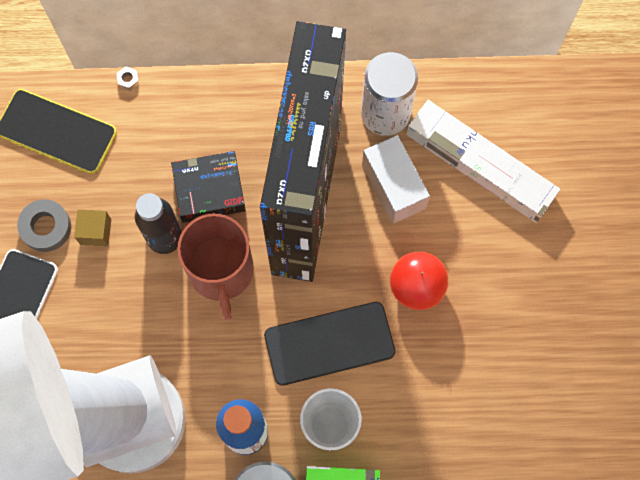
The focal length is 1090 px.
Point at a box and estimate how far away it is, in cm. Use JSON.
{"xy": [395, 179], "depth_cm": 136.2}
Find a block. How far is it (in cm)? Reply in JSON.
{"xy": [92, 227], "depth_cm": 136.4}
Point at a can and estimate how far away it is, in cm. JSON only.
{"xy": [388, 93], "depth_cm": 132.1}
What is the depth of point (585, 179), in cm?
142.1
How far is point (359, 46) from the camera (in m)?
2.087
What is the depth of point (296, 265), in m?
1.312
